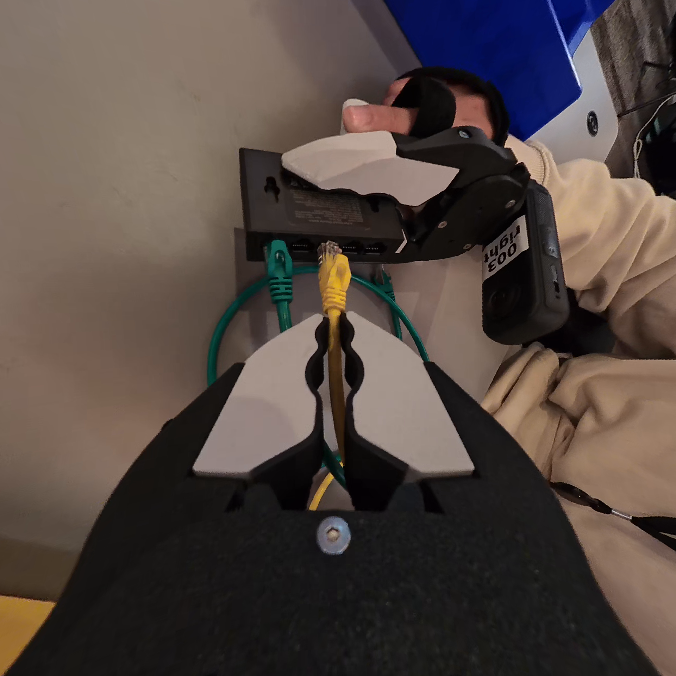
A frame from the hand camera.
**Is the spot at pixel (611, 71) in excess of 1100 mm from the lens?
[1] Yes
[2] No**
[1]

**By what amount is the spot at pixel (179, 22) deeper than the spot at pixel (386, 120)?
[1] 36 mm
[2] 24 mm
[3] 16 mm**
[1]

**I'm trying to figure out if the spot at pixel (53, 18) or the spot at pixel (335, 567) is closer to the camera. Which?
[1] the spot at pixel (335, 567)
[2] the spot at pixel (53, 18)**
[1]

